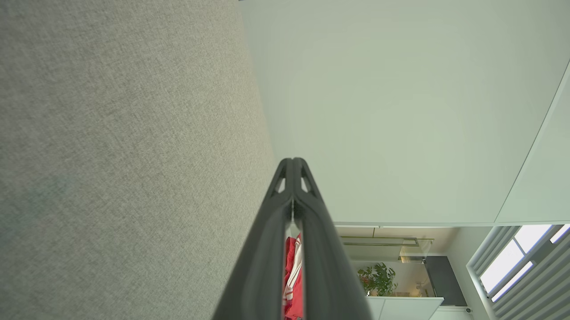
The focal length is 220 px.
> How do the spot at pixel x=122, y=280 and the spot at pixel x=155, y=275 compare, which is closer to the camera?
the spot at pixel x=122, y=280
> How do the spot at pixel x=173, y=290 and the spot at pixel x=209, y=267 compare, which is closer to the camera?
the spot at pixel x=173, y=290
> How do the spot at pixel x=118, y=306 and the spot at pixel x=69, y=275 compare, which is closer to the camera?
the spot at pixel x=69, y=275
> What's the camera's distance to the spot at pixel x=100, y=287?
4.7 inches
